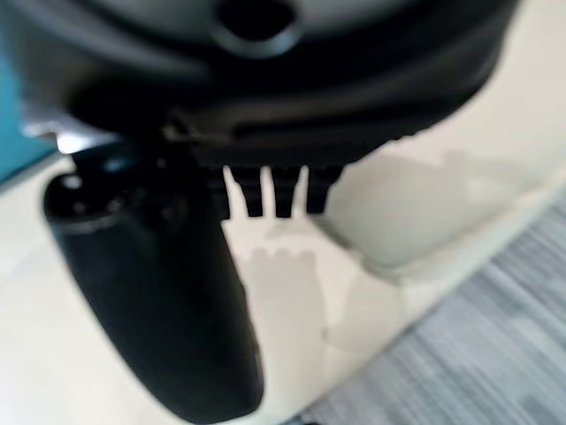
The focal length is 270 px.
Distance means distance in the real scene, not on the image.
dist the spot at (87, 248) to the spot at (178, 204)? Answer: approx. 2.4 cm
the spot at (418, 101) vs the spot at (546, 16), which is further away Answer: the spot at (546, 16)
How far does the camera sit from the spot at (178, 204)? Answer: approx. 6.5 cm
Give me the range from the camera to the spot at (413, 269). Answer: approx. 23.2 cm
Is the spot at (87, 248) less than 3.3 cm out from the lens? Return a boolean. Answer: false
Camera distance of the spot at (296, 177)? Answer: approx. 11.6 cm
